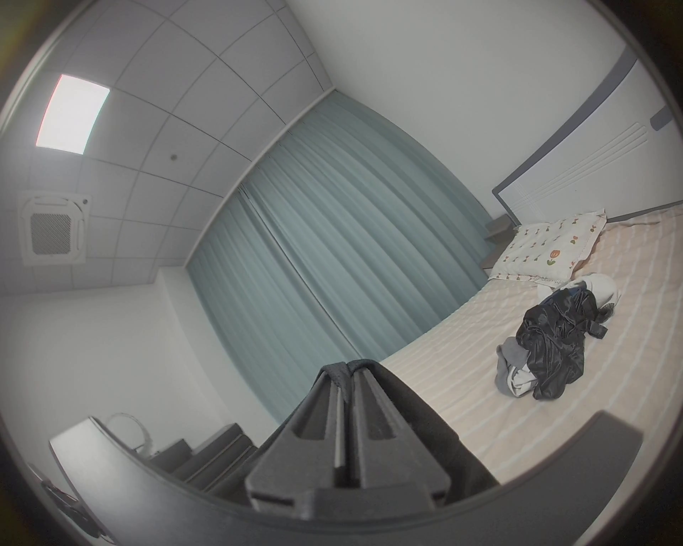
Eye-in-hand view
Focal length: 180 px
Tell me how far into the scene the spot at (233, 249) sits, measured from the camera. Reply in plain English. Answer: The picture puts the spot at (233, 249) at a depth of 2.10 meters.
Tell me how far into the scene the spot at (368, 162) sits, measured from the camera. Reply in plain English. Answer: The picture puts the spot at (368, 162) at a depth of 1.59 meters.
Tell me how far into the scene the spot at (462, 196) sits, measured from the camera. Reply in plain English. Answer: The picture puts the spot at (462, 196) at a depth of 1.36 meters.
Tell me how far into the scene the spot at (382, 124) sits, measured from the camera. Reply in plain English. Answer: The picture puts the spot at (382, 124) at a depth of 1.53 meters.
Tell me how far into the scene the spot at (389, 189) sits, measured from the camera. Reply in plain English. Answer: The picture puts the spot at (389, 189) at a depth of 1.54 meters.
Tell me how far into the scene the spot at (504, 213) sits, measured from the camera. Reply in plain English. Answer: The picture puts the spot at (504, 213) at a depth of 1.08 meters.
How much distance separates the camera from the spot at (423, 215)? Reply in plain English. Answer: The scene depth at the spot at (423, 215) is 1.46 meters.
